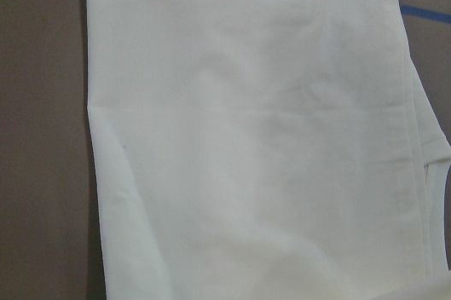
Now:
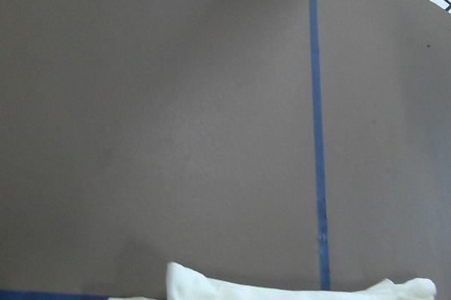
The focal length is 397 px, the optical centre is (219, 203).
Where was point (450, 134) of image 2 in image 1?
out of view
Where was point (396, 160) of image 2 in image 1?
out of view
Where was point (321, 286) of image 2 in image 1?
out of view
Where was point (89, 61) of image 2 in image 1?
out of view
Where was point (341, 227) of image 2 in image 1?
out of view
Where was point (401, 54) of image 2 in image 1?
out of view
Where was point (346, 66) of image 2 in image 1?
out of view
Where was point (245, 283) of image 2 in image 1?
out of view
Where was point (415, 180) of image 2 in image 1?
out of view
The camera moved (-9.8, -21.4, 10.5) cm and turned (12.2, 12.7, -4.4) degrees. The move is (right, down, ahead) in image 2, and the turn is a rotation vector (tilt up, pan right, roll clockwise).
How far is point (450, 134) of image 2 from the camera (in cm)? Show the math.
Match in image 1: out of view, so can't triangulate
Depth ≈ 45.7 cm
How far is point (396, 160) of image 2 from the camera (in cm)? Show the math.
Match in image 1: out of view, so can't triangulate
Depth ≈ 39.0 cm
